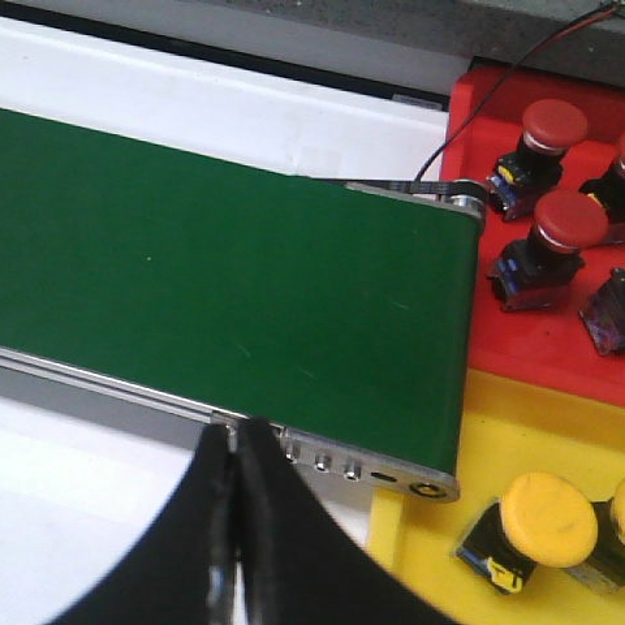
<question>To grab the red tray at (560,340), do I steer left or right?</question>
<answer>Right.</answer>
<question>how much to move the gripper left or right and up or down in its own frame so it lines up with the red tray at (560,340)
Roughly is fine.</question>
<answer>Right: 20 centimetres / down: 9 centimetres.</answer>
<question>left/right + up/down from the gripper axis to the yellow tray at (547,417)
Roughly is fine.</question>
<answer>Right: 17 centimetres / down: 12 centimetres.</answer>
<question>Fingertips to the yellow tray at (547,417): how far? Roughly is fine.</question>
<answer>30 centimetres.</answer>
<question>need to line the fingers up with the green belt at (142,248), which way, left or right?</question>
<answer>Left.</answer>
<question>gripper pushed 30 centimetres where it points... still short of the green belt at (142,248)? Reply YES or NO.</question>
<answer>NO.</answer>
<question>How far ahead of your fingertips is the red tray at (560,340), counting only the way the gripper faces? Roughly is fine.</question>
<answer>26 centimetres.</answer>
